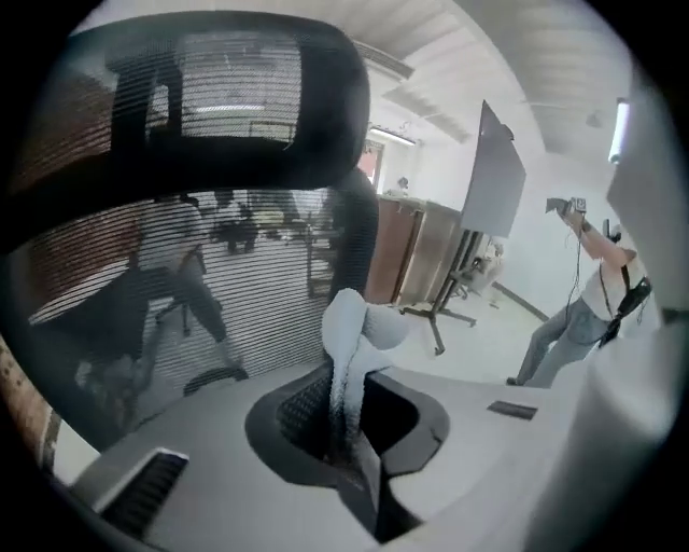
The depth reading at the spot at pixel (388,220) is 939 mm.
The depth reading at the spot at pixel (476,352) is 1058 mm.
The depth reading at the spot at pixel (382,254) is 1056 mm.
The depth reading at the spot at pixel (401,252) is 1086 mm.
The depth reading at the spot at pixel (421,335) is 1168 mm.
